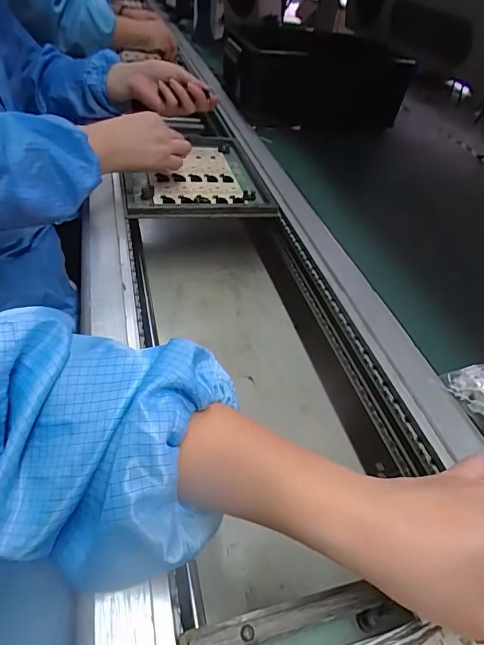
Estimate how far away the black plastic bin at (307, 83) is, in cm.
82.0
